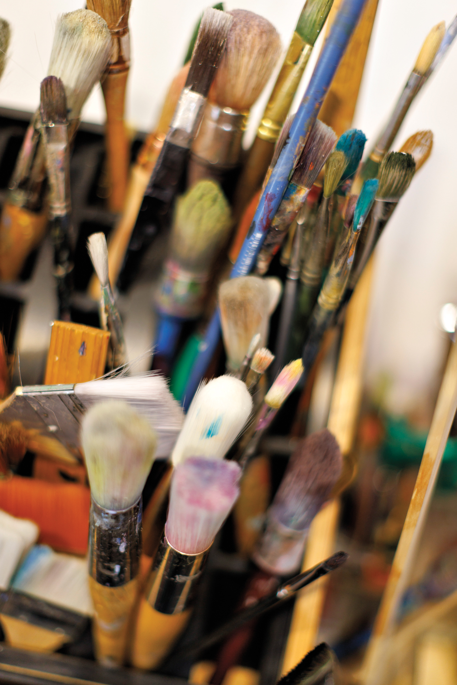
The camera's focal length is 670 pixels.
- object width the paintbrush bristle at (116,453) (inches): 1.3
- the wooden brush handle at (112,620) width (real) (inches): 0.8
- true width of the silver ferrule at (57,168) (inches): 0.5
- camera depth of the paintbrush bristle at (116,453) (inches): 12.1
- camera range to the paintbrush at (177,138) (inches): 15.7
